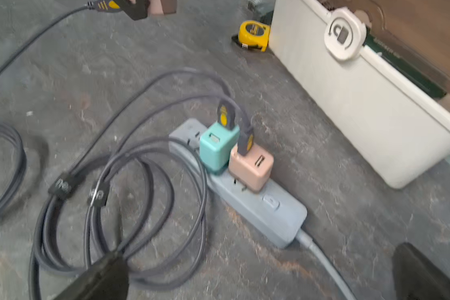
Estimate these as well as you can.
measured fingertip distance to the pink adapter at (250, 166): 0.16 meters.
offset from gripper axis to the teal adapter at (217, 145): 0.04 meters left, then 0.05 meters down.
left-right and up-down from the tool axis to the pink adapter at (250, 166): 0.01 meters left, then 0.07 meters down.
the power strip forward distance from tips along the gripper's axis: 0.15 meters.
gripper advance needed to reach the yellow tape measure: 0.42 meters.
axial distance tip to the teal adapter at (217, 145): 0.16 meters.
